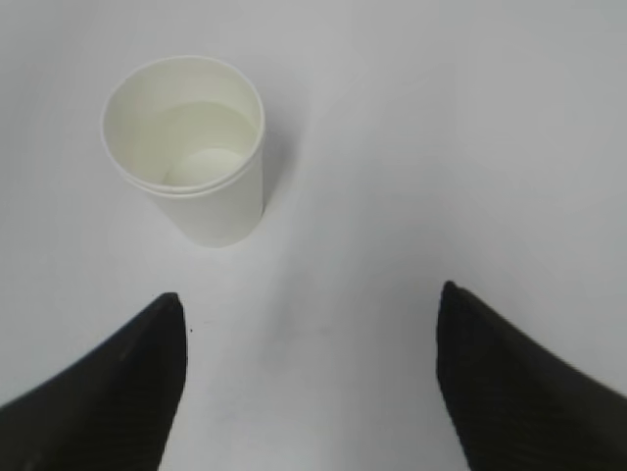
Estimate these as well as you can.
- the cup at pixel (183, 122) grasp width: 9.1 cm
